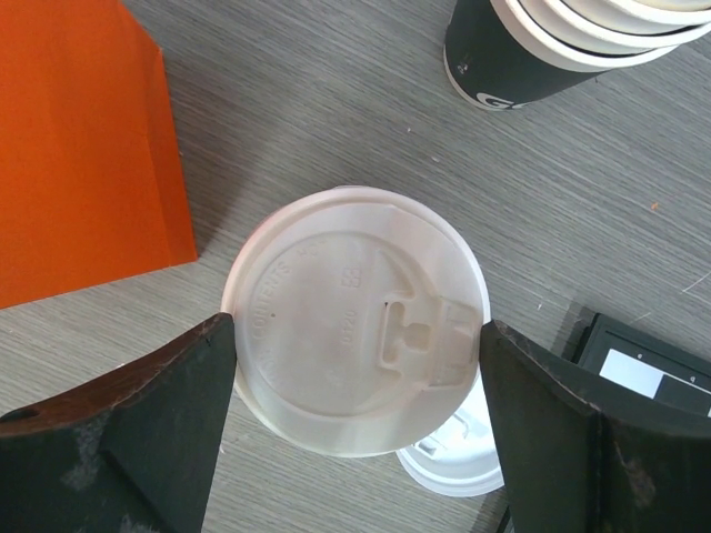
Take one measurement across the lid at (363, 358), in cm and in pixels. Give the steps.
Actual size ≈ 8.2 cm
Opposite edges: (336, 189), (379, 453)
Size in pixels = √((379 − 336)² + (453 − 189)²) = 267 px
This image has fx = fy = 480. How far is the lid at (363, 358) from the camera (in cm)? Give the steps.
Distance = focal length × actual size / size in pixels = 480 × 8.2 / 267 = 14.7 cm
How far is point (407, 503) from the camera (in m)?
0.276
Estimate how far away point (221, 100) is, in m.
0.254
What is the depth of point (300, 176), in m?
0.261
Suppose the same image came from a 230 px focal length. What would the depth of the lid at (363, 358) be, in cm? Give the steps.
Distance = focal length × actual size / size in pixels = 230 × 8.2 / 267 = 7.1 cm
